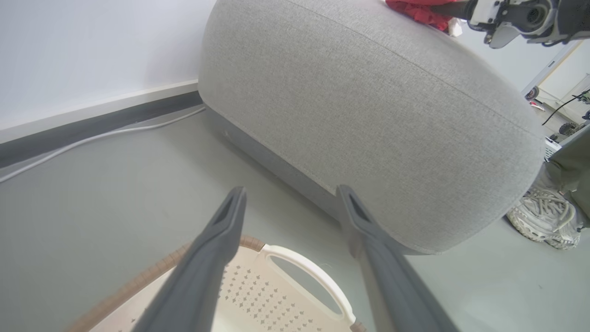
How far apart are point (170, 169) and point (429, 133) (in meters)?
0.463

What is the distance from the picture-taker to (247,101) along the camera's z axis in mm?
384

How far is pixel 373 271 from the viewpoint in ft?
0.225

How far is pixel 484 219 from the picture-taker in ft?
0.957

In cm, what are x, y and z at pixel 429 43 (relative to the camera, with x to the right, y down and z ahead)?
(17.9, -17.7, 29.3)

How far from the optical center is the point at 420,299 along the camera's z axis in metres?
0.056

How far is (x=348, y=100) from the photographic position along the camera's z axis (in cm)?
30.0

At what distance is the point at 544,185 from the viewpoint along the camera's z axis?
0.861m

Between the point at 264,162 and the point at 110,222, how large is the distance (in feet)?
0.900

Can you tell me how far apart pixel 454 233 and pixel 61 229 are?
1.866 ft

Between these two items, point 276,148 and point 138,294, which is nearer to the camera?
point 138,294

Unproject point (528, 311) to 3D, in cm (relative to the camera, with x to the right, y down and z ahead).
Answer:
(55.1, 32.3, 49.5)

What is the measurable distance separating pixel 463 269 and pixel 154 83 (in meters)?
0.859

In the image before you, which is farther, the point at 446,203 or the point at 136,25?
the point at 136,25

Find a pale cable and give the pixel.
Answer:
(110, 133)

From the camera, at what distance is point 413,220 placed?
1.053 feet

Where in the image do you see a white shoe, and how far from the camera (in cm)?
(544, 216), 69.0 cm

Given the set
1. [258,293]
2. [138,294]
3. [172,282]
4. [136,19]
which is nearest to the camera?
[172,282]

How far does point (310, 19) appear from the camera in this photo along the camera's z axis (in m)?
0.301
